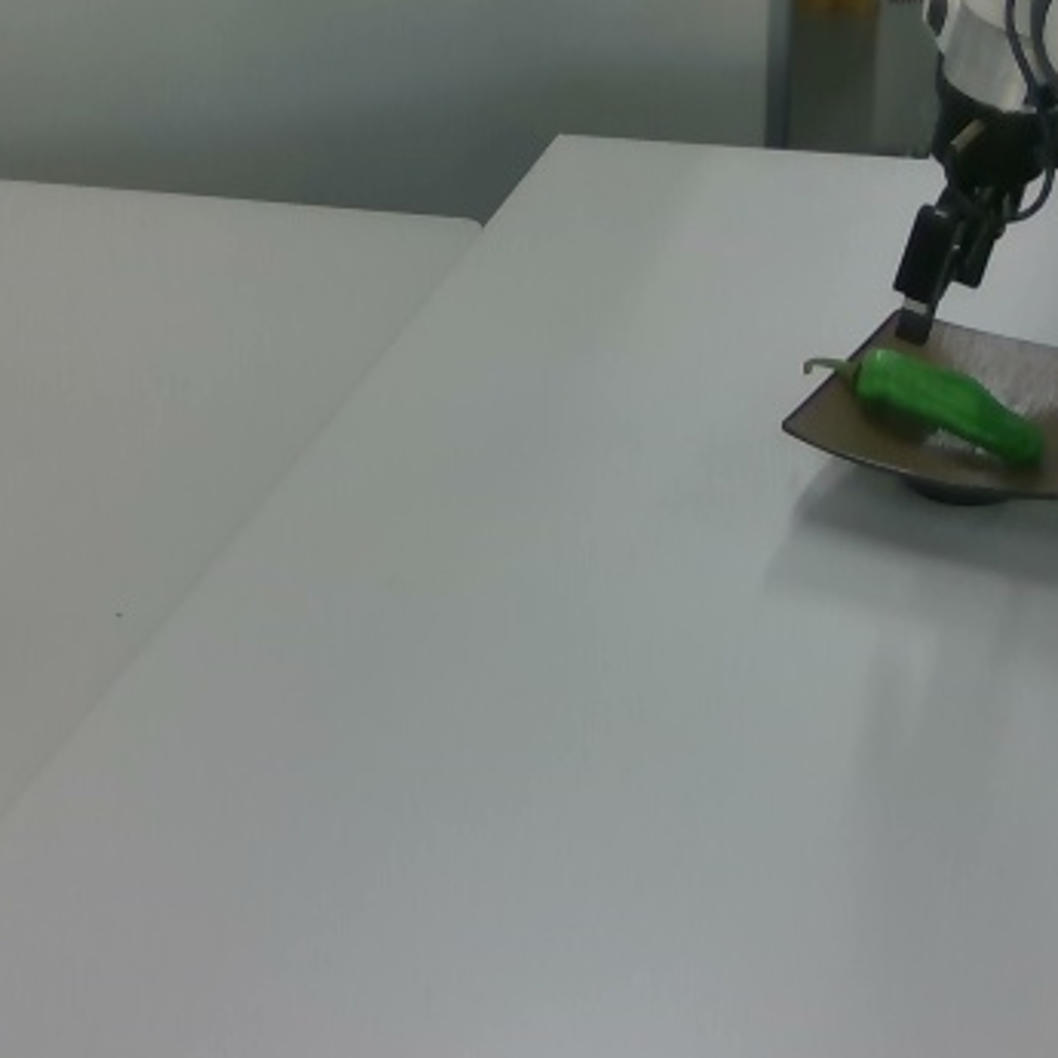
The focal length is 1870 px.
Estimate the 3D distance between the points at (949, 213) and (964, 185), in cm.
2.1
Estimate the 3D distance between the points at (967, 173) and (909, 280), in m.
0.075
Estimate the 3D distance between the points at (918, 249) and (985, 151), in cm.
7.2
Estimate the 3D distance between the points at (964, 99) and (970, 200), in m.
0.063
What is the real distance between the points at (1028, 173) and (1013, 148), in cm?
2.6
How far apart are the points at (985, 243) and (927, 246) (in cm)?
11.9
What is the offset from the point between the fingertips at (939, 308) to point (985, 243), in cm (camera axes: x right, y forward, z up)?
3.2, 0.1, 4.5
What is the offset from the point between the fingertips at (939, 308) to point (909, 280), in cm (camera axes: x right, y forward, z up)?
-4.1, -8.0, 0.4
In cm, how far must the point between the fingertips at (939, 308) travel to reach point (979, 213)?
9.1
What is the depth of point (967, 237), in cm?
122.2
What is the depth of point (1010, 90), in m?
1.140
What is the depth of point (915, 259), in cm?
120.6
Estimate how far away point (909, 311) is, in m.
1.248
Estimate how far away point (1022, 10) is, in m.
1.110
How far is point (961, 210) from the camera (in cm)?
120.7
